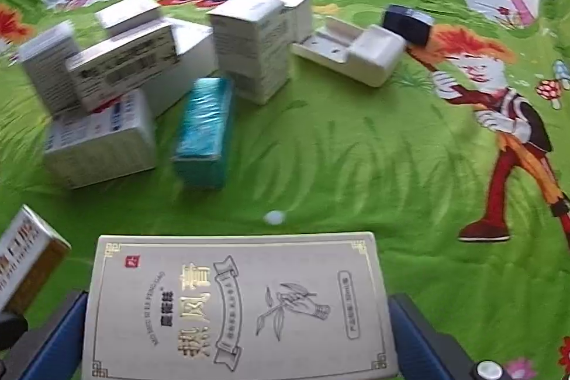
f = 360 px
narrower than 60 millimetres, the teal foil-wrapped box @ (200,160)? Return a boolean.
true
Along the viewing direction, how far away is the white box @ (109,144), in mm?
~208 millimetres
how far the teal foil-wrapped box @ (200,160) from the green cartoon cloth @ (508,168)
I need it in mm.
~214 millimetres
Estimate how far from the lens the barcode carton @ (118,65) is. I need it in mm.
~207 millimetres
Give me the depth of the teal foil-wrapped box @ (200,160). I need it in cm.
~19.5 centimetres
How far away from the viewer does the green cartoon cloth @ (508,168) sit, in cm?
~20.4 centimetres
